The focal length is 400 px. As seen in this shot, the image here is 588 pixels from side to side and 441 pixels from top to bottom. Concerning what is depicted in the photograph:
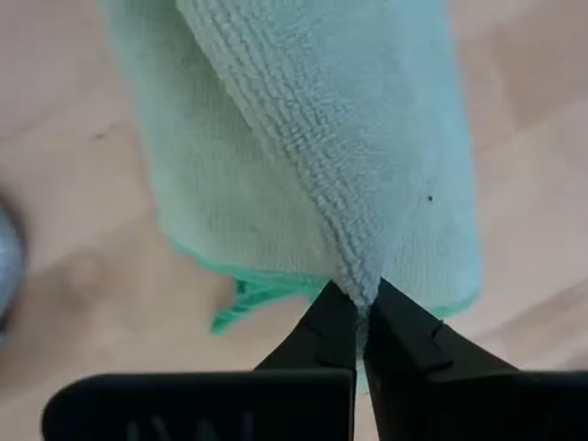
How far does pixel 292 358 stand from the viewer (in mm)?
61

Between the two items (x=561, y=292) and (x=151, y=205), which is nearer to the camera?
(x=151, y=205)

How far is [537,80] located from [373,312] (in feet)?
0.51

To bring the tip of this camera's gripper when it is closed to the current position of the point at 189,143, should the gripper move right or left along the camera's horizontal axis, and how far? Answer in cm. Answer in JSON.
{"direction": "left", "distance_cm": 5.6}

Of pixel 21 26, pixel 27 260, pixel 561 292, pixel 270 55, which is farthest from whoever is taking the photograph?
pixel 561 292

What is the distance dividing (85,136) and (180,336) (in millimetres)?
98

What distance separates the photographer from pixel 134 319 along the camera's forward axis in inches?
7.30

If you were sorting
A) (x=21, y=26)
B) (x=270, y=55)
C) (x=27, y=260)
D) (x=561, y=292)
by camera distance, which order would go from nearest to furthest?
(x=270, y=55) → (x=21, y=26) → (x=27, y=260) → (x=561, y=292)

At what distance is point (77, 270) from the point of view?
0.576 feet

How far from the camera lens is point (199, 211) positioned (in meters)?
0.16

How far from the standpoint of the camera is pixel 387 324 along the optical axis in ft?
0.24

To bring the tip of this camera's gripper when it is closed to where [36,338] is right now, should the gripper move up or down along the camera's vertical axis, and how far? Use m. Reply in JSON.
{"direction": "down", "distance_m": 0.033}

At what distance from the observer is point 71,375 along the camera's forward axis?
190mm

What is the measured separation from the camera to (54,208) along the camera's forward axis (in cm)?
16.7

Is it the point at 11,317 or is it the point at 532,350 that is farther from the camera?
the point at 532,350

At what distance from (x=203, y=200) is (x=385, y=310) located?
0.10 meters

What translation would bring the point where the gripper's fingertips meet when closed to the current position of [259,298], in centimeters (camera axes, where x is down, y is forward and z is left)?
(1.7, 8.0, 3.2)

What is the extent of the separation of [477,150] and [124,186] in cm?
15.7

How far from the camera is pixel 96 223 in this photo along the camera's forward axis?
171mm

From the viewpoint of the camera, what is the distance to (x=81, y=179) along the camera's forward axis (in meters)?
0.17

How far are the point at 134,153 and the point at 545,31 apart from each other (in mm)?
184

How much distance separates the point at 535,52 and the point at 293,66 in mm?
130

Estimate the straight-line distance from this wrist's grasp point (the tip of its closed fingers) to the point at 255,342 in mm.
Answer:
103

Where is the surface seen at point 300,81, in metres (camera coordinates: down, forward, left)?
(-0.037, 0.107, -0.002)

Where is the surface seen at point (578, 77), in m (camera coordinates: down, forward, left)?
(-0.066, 0.175, -0.132)

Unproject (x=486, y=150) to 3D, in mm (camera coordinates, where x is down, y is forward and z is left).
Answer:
(-33, 180, -90)
